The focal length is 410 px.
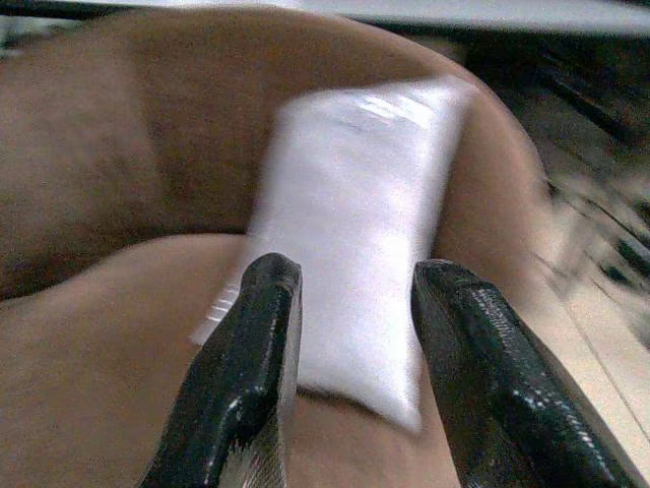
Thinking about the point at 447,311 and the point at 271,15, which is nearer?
the point at 447,311

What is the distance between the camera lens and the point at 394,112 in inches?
20.81

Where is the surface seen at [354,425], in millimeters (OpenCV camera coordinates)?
(32, 201, 450)

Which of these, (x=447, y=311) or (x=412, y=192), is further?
(x=412, y=192)

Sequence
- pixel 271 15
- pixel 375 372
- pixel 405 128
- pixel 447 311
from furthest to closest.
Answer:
1. pixel 271 15
2. pixel 405 128
3. pixel 375 372
4. pixel 447 311

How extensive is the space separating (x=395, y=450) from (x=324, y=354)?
0.14 m

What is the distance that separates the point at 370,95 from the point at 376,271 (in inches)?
10.23

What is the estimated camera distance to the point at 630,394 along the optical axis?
3.175ft

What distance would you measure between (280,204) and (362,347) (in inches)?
8.53

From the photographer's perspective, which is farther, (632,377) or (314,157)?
(632,377)

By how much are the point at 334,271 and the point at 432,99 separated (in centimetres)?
26.6

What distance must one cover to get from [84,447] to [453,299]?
472 millimetres

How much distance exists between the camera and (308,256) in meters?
0.47

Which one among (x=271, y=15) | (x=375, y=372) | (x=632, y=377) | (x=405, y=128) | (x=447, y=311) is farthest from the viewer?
(x=632, y=377)

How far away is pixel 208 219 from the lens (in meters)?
0.78

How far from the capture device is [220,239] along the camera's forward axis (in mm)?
781

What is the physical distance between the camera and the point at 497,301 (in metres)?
0.07

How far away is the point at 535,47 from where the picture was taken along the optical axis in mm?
900

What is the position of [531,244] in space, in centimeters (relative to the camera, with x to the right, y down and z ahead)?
(25.7, 0.6, 51.7)

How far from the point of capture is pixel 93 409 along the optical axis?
444 millimetres

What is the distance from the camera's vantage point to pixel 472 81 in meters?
0.64

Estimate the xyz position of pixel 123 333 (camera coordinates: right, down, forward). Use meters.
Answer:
(-0.258, 0.120, 0.530)

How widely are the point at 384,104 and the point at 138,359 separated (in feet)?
1.45
